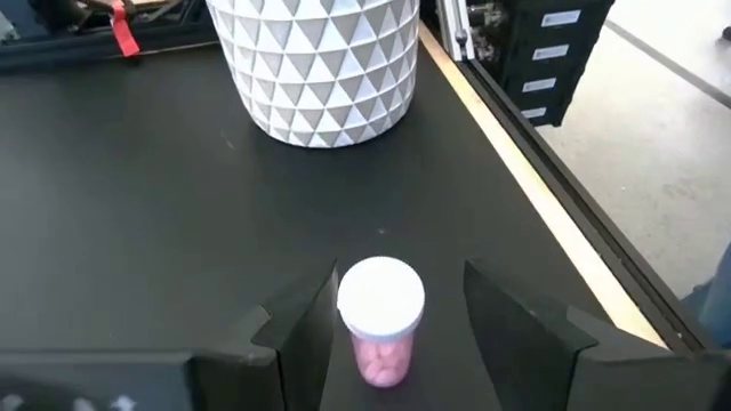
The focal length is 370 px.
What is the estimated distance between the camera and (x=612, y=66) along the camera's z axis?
67.83 inches

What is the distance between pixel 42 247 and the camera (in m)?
0.211

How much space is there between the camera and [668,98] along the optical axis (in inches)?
60.78

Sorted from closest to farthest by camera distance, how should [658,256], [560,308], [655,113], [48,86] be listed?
[560,308] < [48,86] < [658,256] < [655,113]

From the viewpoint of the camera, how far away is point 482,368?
0.158 m

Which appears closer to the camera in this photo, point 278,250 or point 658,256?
point 278,250

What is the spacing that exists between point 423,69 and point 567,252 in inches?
7.78

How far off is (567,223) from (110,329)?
0.792 ft

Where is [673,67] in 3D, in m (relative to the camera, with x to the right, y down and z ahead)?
(1.413, -0.657, 1.697)

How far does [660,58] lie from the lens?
1755 millimetres

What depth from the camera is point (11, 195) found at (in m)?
0.239

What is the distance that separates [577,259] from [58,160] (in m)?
0.342

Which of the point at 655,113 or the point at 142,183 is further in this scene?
the point at 655,113

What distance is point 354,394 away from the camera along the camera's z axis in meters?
0.154

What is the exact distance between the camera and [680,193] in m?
1.205

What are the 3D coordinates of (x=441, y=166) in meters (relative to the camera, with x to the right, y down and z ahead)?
(0.047, -0.028, 0.241)

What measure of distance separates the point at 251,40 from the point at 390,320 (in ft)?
0.555

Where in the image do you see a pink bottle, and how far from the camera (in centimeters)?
(380, 331), 11.0 centimeters
